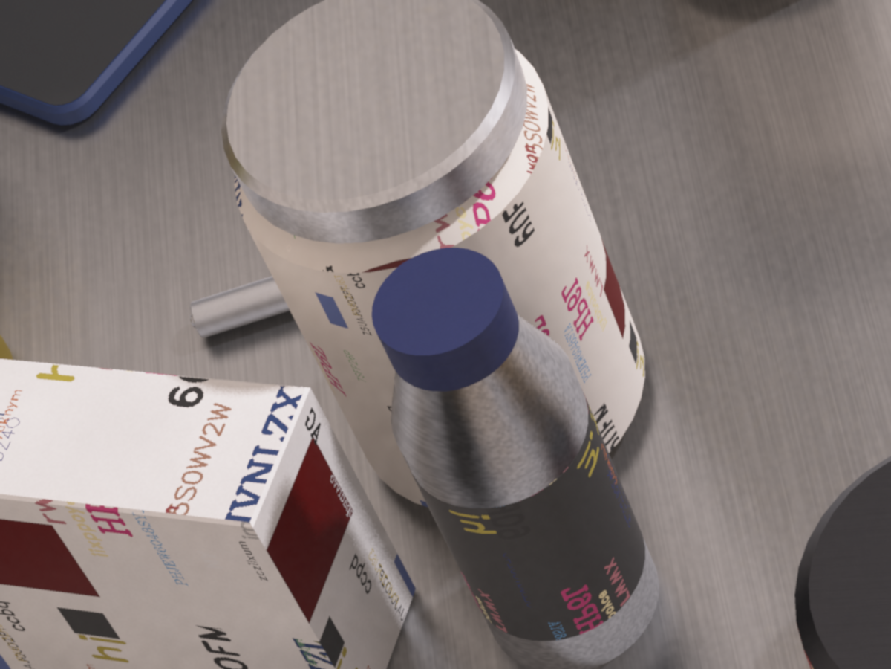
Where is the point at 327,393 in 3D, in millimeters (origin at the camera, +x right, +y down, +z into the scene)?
(-32, 16, 809)

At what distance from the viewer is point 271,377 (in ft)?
2.69

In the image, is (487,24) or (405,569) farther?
(405,569)

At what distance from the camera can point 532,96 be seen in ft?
2.31

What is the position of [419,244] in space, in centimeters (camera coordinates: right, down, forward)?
(-0.6, -2.0, 68.7)

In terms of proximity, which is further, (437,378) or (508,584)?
(508,584)

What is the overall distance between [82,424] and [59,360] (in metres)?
0.14

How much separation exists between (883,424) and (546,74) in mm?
167

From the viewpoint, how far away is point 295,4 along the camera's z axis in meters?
0.91

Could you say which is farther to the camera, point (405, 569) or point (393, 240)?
point (405, 569)

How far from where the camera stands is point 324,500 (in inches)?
27.88

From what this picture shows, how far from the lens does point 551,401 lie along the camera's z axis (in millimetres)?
670

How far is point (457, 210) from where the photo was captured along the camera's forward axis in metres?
0.69

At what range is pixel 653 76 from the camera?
848mm

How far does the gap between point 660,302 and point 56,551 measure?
0.18 m

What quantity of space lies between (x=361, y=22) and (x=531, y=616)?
146mm

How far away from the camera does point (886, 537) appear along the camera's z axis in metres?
0.69

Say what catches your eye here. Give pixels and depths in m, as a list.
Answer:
- jar (410,174): 0.676 m
